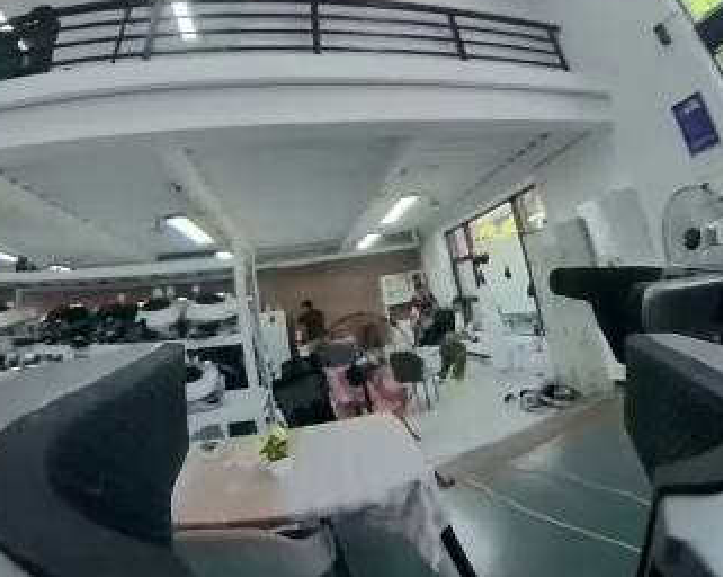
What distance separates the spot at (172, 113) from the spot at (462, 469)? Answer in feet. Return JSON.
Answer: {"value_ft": 10.4}
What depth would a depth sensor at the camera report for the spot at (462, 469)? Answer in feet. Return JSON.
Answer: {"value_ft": 8.3}
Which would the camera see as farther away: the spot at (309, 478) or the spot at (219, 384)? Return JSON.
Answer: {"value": "spot at (219, 384)"}
